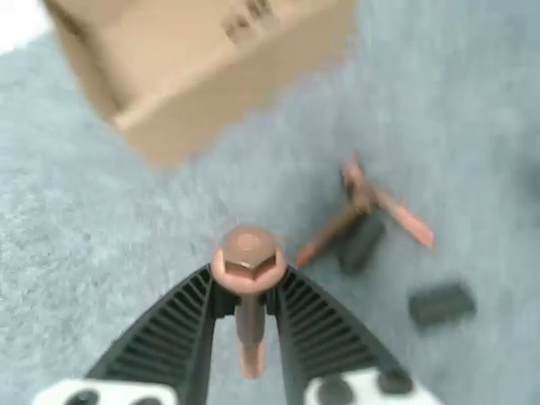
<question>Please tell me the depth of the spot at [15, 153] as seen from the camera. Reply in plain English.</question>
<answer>Measured from the camera, the spot at [15, 153] is 33.4 cm away.</answer>
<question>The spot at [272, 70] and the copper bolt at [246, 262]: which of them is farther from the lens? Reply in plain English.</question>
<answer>Measured from the camera, the farther of the spot at [272, 70] and the copper bolt at [246, 262] is the spot at [272, 70].</answer>
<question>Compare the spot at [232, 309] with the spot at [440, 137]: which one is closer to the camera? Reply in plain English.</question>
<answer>Of the spot at [232, 309] and the spot at [440, 137], the one in front from the camera's view is the spot at [232, 309].</answer>
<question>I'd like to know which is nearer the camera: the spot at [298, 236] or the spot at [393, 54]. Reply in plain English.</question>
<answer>Comparing the spot at [298, 236] and the spot at [393, 54], the smaller distance from the camera belongs to the spot at [298, 236].</answer>
